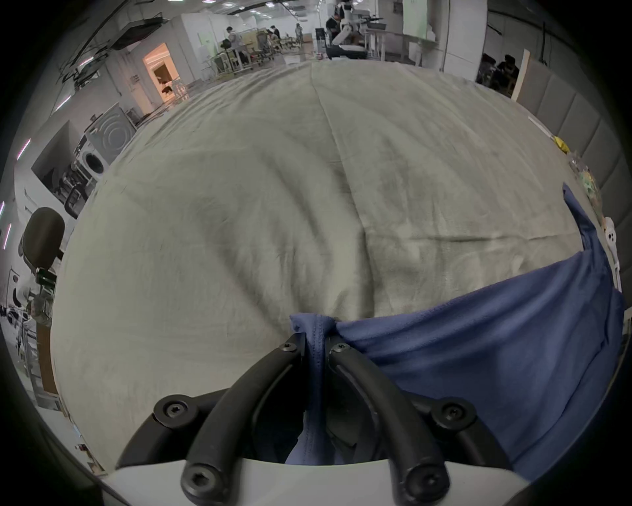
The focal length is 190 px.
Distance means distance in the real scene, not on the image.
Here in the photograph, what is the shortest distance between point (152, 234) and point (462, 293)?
258mm

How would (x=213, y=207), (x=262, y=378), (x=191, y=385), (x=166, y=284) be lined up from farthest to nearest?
1. (x=213, y=207)
2. (x=166, y=284)
3. (x=191, y=385)
4. (x=262, y=378)

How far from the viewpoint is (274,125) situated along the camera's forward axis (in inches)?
7.26

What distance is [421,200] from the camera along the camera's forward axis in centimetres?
11.9

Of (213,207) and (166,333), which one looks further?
(213,207)

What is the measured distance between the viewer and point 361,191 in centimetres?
12.6

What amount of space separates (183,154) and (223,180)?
13.1 centimetres

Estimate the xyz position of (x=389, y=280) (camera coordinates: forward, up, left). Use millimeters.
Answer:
(98, -15, -40)

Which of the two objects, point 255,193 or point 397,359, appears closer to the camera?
point 397,359

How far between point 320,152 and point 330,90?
0.651ft

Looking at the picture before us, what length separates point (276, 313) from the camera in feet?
0.323

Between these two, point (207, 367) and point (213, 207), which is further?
point (213, 207)

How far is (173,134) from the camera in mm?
255

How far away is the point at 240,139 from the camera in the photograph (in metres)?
0.181

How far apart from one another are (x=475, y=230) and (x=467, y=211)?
16 millimetres

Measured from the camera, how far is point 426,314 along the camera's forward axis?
0.273 feet

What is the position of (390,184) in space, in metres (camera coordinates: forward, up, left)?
(0.127, 0.051, -0.055)

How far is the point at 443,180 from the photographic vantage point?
0.126 meters

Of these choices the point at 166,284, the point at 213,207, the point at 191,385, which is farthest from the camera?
the point at 213,207

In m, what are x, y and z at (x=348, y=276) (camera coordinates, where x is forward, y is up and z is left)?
(0.102, -0.013, -0.018)

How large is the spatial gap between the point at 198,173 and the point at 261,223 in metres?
0.118

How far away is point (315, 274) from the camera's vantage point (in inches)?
4.11

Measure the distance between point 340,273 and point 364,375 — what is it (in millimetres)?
55
